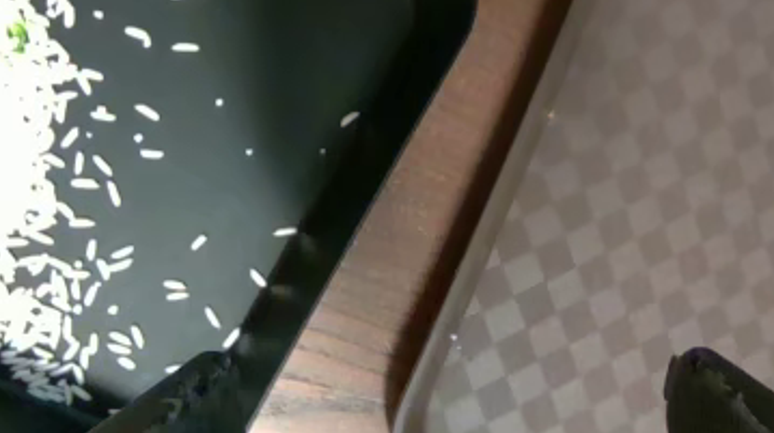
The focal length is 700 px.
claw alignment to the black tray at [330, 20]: Left: 3.7 cm; up: 0.9 cm
